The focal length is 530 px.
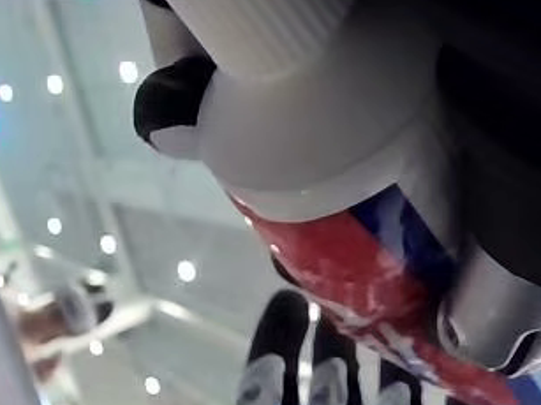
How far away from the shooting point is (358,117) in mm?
71

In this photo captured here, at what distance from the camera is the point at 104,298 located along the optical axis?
51.8cm

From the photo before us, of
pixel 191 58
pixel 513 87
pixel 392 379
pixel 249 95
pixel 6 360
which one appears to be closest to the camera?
pixel 513 87

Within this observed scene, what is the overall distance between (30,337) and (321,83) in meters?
0.472

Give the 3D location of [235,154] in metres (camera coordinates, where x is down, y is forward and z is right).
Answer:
(-0.007, 0.081, -0.005)

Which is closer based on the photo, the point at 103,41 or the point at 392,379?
the point at 392,379

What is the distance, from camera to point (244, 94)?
0.080 metres

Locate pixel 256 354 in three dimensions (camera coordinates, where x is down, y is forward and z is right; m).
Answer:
(0.050, 0.174, -0.004)

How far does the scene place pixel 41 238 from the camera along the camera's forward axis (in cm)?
48.0

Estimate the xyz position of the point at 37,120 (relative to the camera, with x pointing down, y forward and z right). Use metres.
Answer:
(-0.064, 0.475, -0.183)

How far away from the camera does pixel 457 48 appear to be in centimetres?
6.3

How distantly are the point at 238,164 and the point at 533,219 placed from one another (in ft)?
0.139

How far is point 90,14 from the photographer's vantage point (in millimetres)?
498

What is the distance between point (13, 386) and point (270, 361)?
0.380 metres

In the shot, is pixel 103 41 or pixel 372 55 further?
pixel 103 41

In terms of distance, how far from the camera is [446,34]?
0.209 ft

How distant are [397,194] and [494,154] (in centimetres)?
1.6

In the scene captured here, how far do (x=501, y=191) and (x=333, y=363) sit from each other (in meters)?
0.116

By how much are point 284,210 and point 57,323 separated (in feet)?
1.515

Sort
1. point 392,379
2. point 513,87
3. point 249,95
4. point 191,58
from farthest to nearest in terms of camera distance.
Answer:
point 392,379, point 191,58, point 249,95, point 513,87

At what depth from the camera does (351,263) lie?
0.282 ft

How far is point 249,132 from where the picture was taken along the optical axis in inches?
3.13

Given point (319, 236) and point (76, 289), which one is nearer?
point (319, 236)
